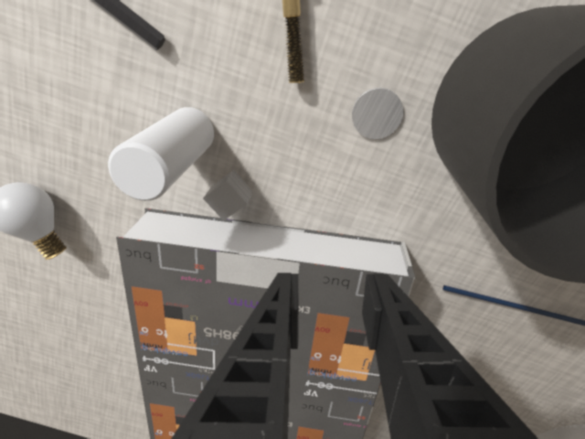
[request] What's the remaining forward stroke to the bulb near (29, 217)? Measure in inches. No need to be exact. Number only.
[reply] 3
[request] how far forward along the gripper's axis is the bolt near (294, 42) relative to the finger tips
Measure in inches. No need to be exact. Number only.
[reply] 3
[request] Where's the coin near (377, 112) relative to the claw, left or right?
[reply] right
[request] In the wrist view, how should the gripper be shifted to sit in line with the bolt near (294, 42)? Measure in inches. No need to be exact. Number only. Positive means left and down.
[reply] [1, -3]
[request] From the wrist camera view, is the bulb near (29, 217) on the gripper's left side? Return a boolean.
[reply] True
[request] How far must I push the gripper forward so the fingertips line up with the coin near (377, 112)? Measure in inches. No need to be exact. Number only.
[reply] 3
[request] fingertips to point (344, 350), full move in tool frame pls
Measure in inches. No need to be exact. Number only. Count left and down and forward as positive.
[reply] [-1, 4, 2]
